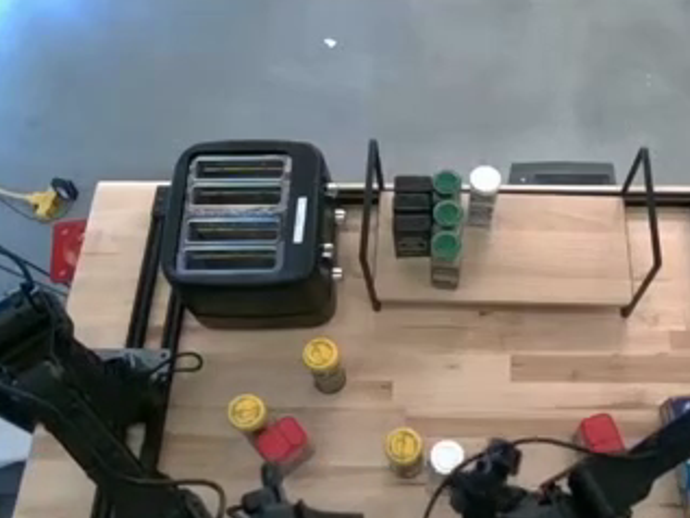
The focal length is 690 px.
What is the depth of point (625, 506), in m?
0.724
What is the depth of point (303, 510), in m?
0.772
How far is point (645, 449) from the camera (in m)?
0.717
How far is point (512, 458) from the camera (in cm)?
88.9
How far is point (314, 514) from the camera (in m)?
0.783
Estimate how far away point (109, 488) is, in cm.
67.7
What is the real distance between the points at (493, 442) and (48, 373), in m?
0.508
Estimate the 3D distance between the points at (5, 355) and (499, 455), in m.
0.557
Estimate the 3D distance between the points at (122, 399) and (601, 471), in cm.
60.0
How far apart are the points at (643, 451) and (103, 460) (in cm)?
53.9
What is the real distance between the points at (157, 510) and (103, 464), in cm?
7.1
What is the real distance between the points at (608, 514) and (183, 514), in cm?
43.9
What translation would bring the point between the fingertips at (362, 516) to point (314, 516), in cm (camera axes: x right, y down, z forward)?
-5.1, -0.8, -2.8
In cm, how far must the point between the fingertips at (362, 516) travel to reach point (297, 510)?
7.7
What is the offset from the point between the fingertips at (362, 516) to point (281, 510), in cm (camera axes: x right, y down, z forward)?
-7.4, -3.5, -9.2
